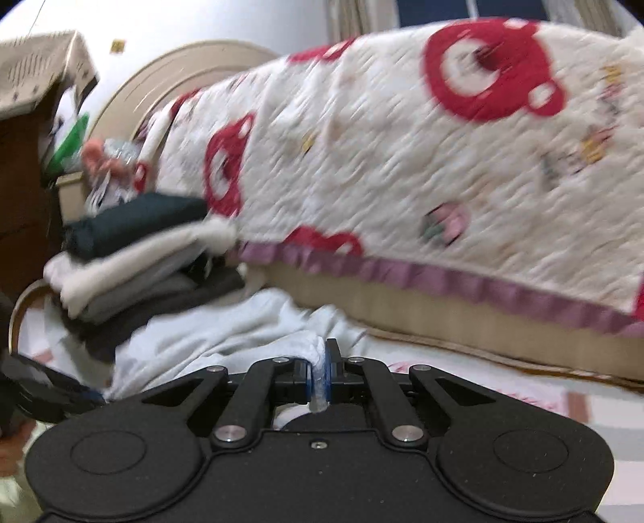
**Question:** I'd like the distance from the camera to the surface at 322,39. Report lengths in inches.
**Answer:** I'd say 72.8in.

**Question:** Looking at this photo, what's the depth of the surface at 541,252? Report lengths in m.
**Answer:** That's 0.337m.

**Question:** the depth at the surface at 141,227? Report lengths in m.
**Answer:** About 0.425m from the camera.

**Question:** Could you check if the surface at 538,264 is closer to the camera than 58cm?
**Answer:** Yes.

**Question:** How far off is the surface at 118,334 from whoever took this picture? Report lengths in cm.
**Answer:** 39.8cm, roughly.

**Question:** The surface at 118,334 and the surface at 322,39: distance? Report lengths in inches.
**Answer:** The distance is about 97.9in.

